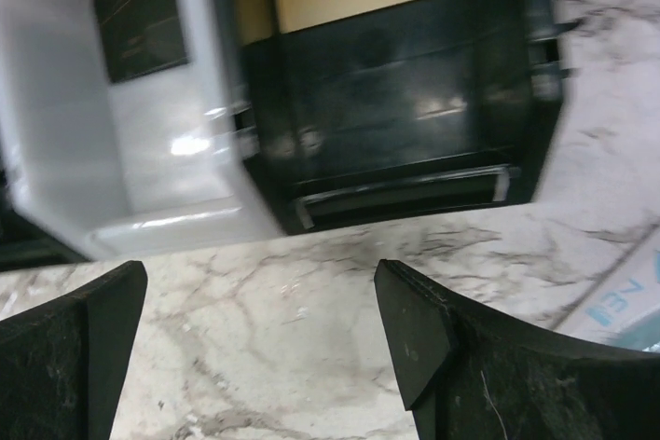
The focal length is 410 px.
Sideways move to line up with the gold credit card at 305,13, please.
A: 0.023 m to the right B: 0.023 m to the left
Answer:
A: 0.023 m to the right
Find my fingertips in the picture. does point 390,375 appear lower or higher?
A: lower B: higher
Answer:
A: lower
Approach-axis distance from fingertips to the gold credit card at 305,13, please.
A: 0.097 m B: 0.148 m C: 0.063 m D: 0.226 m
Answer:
B: 0.148 m
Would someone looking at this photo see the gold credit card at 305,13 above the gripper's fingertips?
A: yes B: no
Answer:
A: yes
